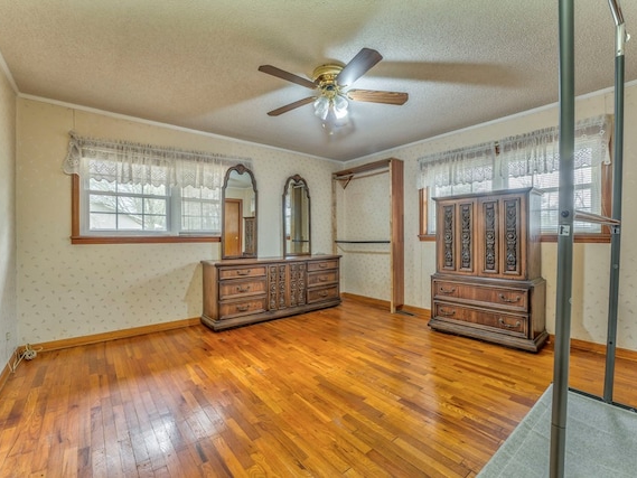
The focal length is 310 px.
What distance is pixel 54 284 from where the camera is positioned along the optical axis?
3100 mm

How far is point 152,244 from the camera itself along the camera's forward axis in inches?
143

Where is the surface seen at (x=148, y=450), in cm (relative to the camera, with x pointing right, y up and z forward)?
(-89, -110, 163)

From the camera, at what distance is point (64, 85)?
2744mm

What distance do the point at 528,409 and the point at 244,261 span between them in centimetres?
308

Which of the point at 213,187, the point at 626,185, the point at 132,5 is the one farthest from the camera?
the point at 213,187

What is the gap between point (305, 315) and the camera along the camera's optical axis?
165 inches

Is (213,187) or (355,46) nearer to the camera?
(355,46)

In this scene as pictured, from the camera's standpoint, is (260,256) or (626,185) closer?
(626,185)

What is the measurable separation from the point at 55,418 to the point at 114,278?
1701 mm

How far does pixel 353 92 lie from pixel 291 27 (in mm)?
654

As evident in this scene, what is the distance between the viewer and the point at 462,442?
160 centimetres

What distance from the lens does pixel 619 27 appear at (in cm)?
144

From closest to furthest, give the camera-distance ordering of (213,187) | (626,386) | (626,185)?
(626,386) < (626,185) < (213,187)

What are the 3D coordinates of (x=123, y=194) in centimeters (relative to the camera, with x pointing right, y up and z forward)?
(-216, 50, 349)

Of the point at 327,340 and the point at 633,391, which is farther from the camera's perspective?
the point at 327,340

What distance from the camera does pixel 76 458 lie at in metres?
1.59

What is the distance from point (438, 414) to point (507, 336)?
4.98 feet

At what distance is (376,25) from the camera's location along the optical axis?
1.88 metres

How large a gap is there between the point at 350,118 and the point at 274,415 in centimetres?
290

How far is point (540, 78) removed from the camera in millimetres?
2491

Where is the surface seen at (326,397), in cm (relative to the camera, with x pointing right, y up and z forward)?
(6, -108, 208)

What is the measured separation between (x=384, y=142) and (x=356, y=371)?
3.10m
